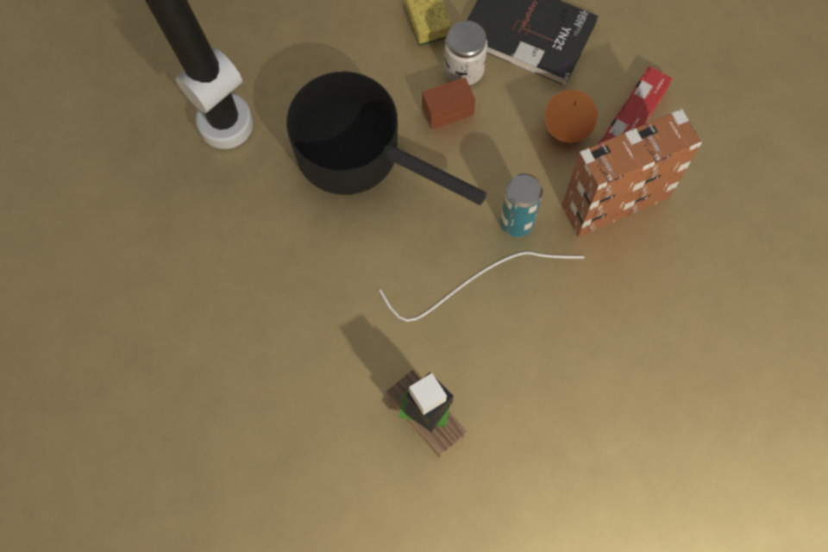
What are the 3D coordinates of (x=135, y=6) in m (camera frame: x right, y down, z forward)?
(-0.468, -0.454, 1.801)

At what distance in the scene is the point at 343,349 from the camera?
1.613 metres

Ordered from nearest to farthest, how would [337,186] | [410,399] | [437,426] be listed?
[410,399] < [437,426] < [337,186]

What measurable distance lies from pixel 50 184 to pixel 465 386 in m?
0.732

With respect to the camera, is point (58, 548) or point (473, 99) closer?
point (58, 548)

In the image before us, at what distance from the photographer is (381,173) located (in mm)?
1671

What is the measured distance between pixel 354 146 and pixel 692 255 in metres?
0.559

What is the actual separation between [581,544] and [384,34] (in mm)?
875

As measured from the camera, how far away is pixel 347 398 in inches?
62.60

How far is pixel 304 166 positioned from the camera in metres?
1.638

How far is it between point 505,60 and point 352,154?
0.303 m

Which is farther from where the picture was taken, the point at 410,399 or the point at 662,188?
the point at 662,188

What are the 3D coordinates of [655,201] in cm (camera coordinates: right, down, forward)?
(37.8, -11.7, 167.2)

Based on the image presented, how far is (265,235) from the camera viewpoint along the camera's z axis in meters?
1.672

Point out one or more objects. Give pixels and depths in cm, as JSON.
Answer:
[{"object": "box", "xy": [629, 172], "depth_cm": 148.1}, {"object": "book", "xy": [536, 34], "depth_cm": 175.9}]

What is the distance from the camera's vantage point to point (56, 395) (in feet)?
5.226

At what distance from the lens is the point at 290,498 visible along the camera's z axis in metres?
1.544

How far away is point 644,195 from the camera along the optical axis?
5.295 ft
